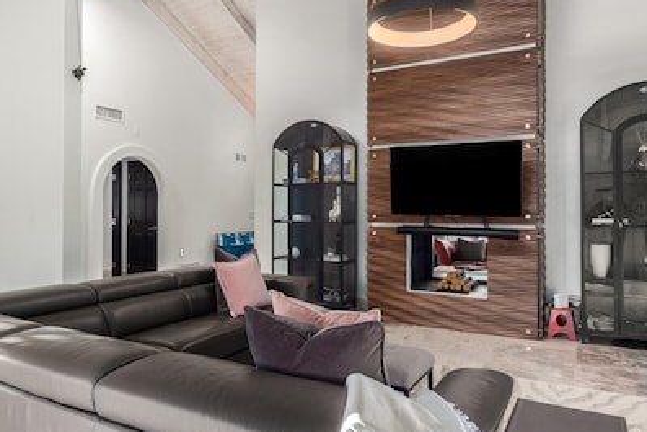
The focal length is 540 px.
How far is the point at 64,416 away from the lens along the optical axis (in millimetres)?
1690

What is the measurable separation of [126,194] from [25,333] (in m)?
6.56

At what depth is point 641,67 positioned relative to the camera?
5.07 meters

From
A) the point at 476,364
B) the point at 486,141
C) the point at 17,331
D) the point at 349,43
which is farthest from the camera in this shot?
the point at 349,43

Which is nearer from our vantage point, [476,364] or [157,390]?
[157,390]

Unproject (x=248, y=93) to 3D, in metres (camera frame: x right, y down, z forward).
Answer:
(-1.39, -2.25, 9.75)

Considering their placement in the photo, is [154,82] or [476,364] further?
[154,82]

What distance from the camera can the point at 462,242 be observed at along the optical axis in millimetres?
5573

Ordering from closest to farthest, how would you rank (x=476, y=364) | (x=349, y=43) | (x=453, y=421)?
1. (x=453, y=421)
2. (x=476, y=364)
3. (x=349, y=43)

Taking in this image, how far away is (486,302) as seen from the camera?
17.7 feet

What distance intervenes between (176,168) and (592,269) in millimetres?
5916

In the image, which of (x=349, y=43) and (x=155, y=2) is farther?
(x=155, y=2)

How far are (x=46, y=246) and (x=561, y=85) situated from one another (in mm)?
5017

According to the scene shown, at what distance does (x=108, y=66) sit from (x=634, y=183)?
20.8 feet

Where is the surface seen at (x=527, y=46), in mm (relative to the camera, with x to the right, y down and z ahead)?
(1861, -1564, 5062)

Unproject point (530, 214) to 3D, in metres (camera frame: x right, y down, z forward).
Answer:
(1.92, -0.02, 5.17)

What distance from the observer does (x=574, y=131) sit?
5337 mm

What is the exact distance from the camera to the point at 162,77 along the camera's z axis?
8045mm

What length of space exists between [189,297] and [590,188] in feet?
11.9

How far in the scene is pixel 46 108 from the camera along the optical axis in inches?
174

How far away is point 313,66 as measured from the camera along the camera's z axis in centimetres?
671

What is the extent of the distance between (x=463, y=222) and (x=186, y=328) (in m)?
3.13

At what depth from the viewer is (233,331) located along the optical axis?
3.53m
